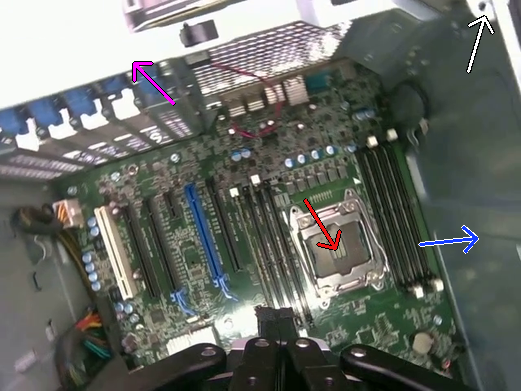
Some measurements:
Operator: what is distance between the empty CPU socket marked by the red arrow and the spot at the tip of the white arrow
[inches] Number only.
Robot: 8.2
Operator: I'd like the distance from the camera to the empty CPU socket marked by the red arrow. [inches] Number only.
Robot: 12.2
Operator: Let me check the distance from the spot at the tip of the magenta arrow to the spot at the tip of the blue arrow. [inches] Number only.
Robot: 10.7
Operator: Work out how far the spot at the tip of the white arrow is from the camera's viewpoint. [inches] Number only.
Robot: 6.6
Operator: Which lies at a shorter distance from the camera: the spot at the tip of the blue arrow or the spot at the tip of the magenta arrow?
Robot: spot at the tip of the magenta arrow
